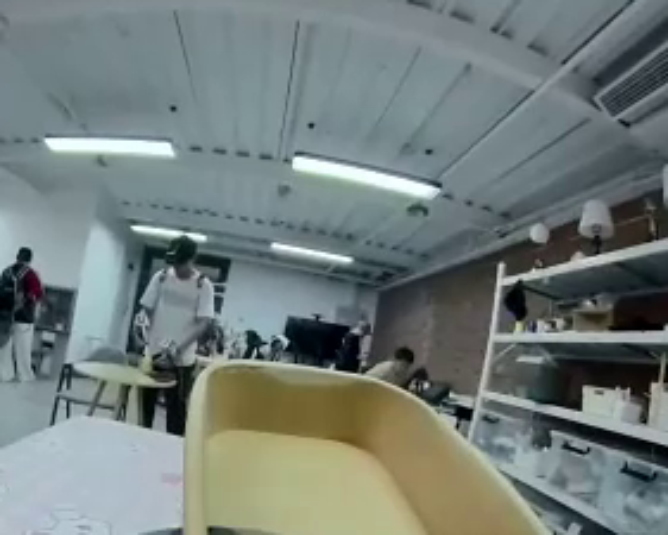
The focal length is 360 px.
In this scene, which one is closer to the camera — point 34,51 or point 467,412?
point 34,51

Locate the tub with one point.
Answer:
(372, 486)

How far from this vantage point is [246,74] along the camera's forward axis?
2.61 metres

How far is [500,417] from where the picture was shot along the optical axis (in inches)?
97.21

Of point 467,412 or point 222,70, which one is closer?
point 222,70

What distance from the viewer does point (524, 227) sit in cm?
397.6

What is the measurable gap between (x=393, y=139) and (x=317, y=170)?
29.53 inches

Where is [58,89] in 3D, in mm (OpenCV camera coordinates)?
(-2232, -1749, 2504)

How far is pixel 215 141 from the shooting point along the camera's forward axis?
3.55 meters

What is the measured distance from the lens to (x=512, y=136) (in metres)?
2.95

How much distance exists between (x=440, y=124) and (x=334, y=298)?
10.625 ft

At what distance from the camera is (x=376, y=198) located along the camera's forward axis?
4.37 meters

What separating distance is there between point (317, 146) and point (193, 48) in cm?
149.9

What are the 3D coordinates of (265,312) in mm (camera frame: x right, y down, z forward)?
(-994, 653, 5257)

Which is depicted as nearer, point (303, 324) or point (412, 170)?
point (412, 170)

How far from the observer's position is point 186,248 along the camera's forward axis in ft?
6.89

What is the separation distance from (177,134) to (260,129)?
877mm

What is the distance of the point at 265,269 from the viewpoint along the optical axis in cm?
538.2
